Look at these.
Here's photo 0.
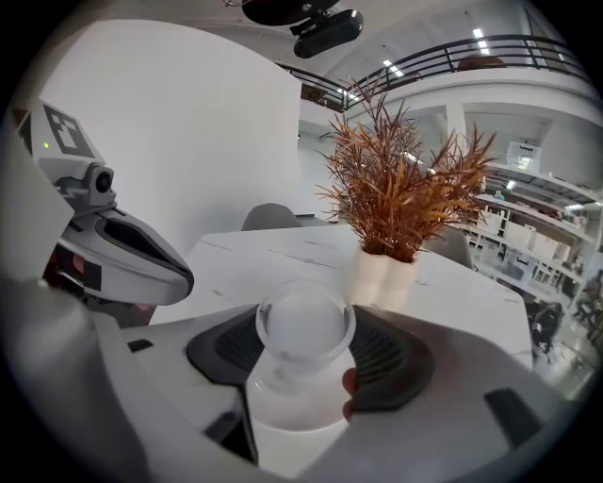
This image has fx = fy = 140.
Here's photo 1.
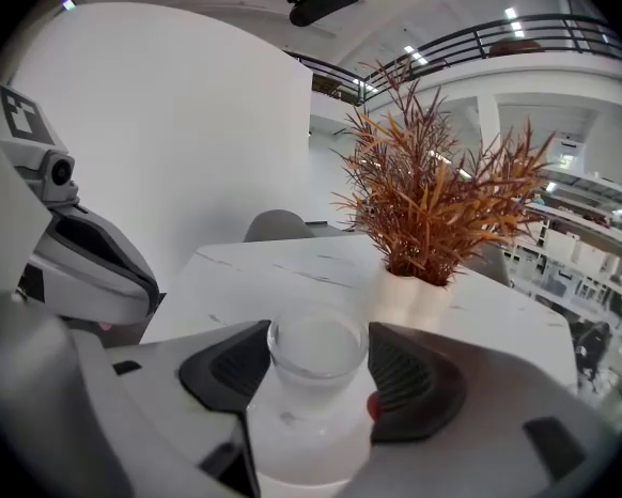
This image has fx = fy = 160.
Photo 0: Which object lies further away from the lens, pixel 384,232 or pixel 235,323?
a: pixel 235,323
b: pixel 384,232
b
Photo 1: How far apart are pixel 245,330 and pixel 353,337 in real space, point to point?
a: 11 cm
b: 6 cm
b
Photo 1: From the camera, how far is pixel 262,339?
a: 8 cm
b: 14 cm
a
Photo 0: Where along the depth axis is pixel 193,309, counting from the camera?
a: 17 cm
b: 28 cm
a
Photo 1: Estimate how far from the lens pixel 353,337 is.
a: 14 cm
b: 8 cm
b
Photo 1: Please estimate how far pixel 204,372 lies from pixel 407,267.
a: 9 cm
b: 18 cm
b
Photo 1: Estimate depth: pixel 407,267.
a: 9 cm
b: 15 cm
b
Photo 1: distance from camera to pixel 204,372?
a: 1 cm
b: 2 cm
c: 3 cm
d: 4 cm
d
